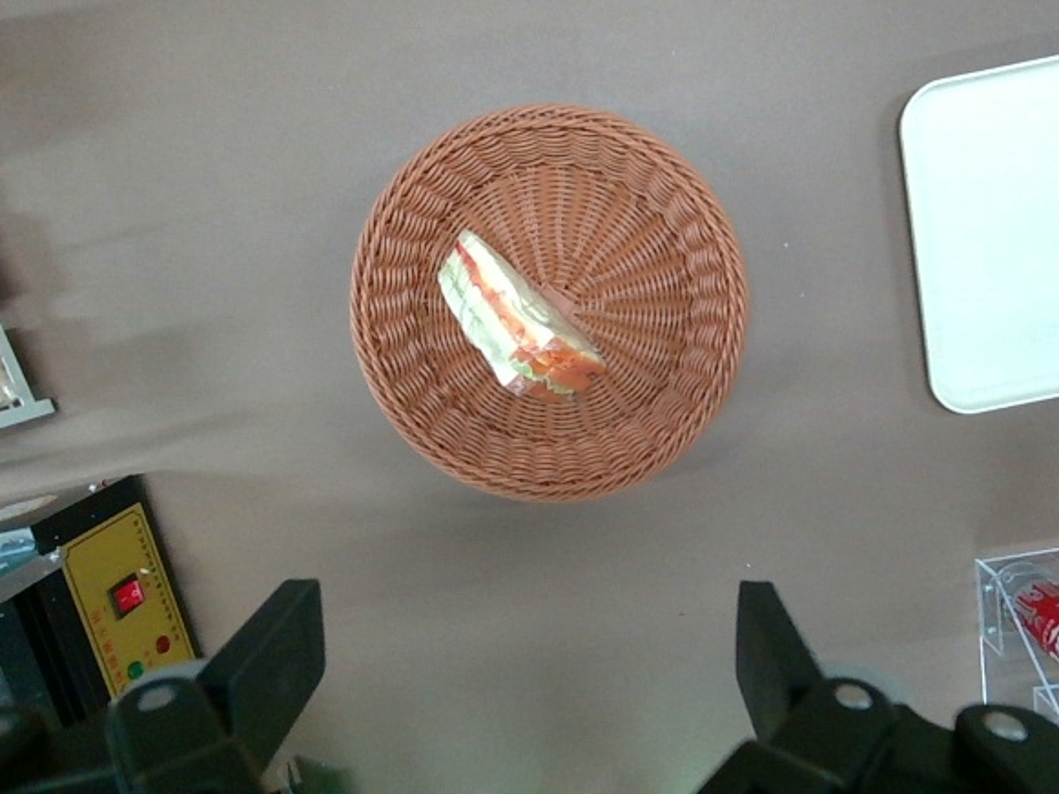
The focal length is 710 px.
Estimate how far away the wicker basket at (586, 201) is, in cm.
52.1
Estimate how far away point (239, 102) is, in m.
0.550
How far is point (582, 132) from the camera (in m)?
0.504
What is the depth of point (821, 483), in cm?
60.0
